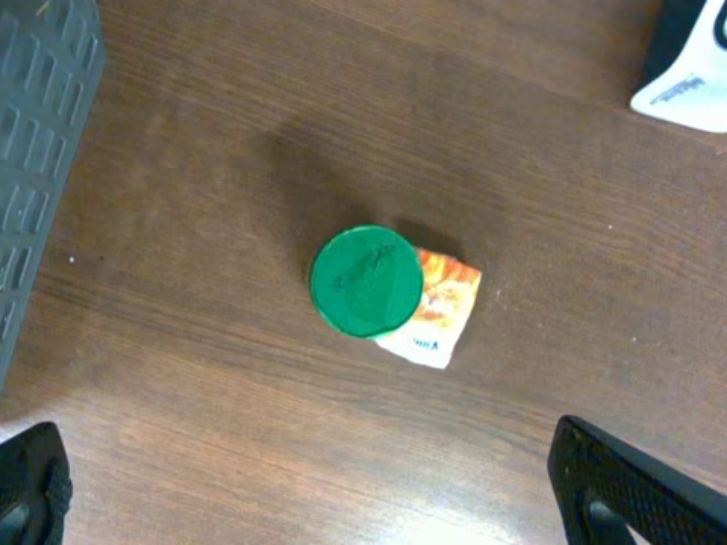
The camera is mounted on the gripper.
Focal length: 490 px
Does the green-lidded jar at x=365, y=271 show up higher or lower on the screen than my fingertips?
Higher
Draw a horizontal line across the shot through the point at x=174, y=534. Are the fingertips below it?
No
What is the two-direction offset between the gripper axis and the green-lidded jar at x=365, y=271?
31 mm right and 53 mm down
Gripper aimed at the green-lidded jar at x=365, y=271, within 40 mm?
No
